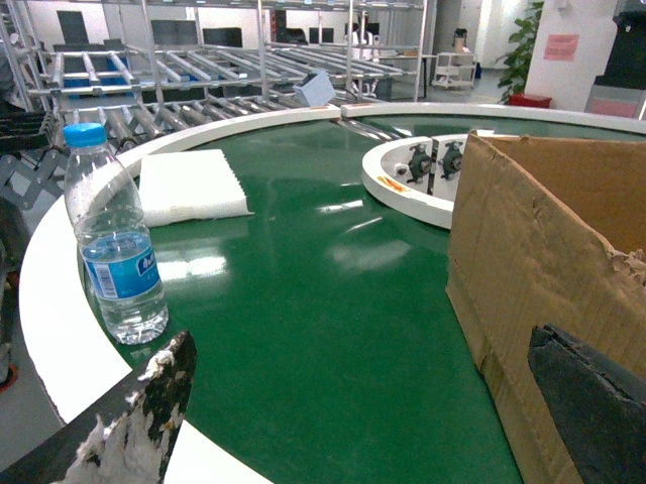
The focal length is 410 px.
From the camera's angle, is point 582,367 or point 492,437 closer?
point 582,367

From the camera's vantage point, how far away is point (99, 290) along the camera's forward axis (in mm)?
386

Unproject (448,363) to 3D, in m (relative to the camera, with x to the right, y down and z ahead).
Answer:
(0.114, 0.111, 0.401)

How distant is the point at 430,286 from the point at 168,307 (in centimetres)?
32.0

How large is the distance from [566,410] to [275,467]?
0.883 feet

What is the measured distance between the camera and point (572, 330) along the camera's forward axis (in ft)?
0.737

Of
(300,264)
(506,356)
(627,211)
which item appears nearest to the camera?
(506,356)

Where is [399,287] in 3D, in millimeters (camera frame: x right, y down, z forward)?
(84, 47, 517)

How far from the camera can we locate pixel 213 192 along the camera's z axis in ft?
2.318

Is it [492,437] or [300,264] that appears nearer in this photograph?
[492,437]

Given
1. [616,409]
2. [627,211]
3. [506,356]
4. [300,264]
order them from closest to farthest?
[616,409] → [506,356] → [627,211] → [300,264]

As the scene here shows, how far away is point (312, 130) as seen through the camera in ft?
4.150

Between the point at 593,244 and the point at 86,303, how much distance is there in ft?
1.470

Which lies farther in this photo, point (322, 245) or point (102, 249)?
point (322, 245)

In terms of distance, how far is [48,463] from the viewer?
6.1 centimetres

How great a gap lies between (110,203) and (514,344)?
0.350 metres

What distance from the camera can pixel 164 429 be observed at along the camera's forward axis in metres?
0.083

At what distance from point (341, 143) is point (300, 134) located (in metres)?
0.148

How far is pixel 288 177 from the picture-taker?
88.1 cm

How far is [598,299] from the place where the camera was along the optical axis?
20.3cm

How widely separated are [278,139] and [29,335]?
0.883m

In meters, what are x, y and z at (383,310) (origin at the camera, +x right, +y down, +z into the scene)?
(0.059, 0.069, 0.478)

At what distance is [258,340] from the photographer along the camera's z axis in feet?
1.404
